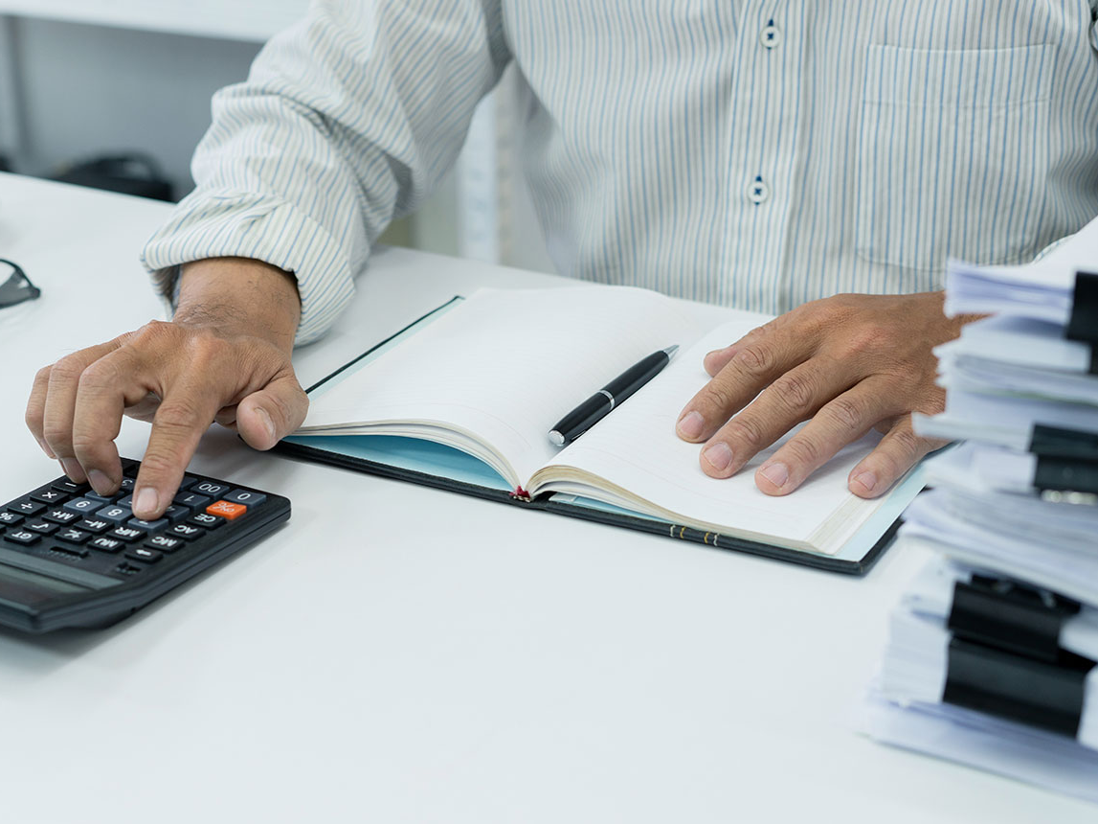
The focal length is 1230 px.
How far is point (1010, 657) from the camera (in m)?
0.394
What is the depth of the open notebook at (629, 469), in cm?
65.7
